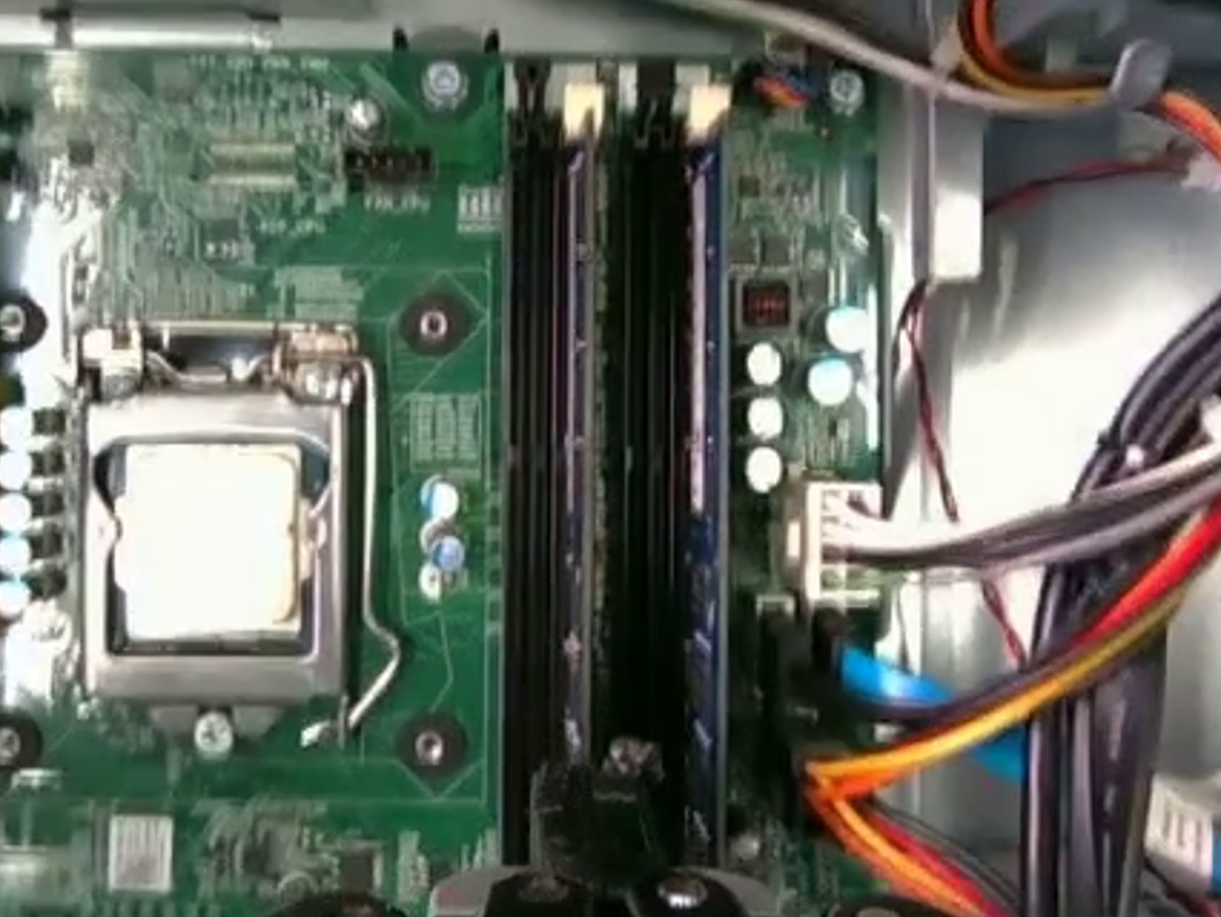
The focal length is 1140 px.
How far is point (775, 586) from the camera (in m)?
0.200
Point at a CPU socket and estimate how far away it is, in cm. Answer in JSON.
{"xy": [216, 479], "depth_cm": 19.7}
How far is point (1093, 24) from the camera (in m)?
0.175
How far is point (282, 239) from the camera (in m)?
0.204
